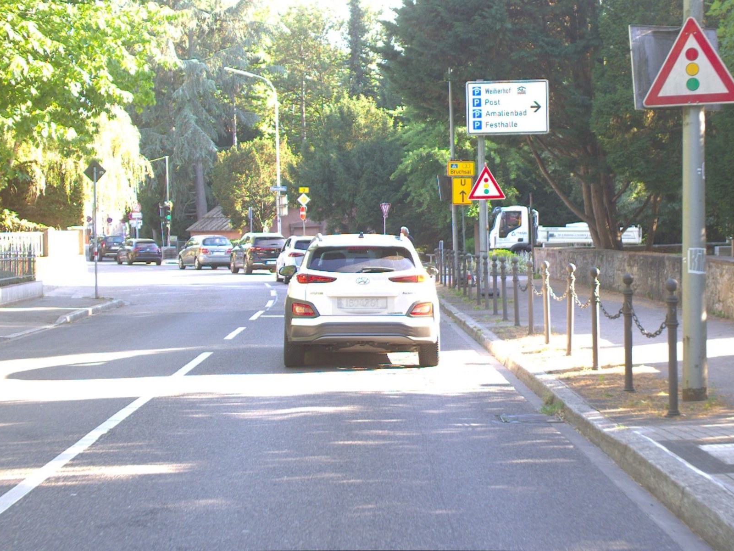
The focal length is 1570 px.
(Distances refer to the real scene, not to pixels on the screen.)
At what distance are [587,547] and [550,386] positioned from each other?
7.77 meters

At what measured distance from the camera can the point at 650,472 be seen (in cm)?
978

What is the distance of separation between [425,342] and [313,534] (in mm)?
10149

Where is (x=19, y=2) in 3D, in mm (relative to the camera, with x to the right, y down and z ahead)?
(-7030, -5482, 31869)

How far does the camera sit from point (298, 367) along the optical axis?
59.8 feet

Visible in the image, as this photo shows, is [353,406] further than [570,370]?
No

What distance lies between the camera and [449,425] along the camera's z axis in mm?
12550

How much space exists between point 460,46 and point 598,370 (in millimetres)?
25482

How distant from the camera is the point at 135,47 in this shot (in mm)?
33217

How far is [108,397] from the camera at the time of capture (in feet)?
48.7

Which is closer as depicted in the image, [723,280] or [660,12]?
[723,280]

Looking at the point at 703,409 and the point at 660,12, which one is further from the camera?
the point at 660,12

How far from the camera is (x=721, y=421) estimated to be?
39.0 ft

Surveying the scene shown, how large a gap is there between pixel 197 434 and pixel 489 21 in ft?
96.3

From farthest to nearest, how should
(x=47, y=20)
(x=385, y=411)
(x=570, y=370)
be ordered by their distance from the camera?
(x=47, y=20), (x=570, y=370), (x=385, y=411)

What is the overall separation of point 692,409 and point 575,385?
2349 millimetres

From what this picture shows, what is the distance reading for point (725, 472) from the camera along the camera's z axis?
9007 mm

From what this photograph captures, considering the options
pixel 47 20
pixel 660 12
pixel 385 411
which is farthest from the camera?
pixel 660 12

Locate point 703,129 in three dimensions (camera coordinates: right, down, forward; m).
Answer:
(7.69, -3.30, 35.83)

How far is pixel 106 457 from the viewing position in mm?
10594

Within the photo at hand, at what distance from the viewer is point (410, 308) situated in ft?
58.4

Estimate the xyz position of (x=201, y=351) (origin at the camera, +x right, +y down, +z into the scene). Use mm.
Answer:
(-2153, 985, 20482)

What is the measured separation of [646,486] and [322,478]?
202cm
